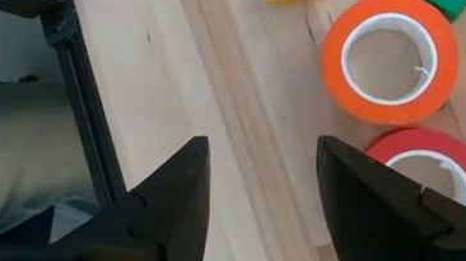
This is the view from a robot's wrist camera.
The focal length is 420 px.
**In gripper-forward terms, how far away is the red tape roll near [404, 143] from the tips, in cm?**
7.2

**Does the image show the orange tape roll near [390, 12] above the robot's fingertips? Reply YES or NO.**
YES

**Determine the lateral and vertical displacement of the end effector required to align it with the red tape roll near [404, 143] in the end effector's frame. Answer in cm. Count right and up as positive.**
(6.7, -3.4)

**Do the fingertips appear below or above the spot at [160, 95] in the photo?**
below

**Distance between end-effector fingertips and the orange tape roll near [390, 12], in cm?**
11.7

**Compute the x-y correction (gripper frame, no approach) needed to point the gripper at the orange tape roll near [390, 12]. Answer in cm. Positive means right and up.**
(6.2, 2.1)

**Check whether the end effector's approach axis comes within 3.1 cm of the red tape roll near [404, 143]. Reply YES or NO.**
NO

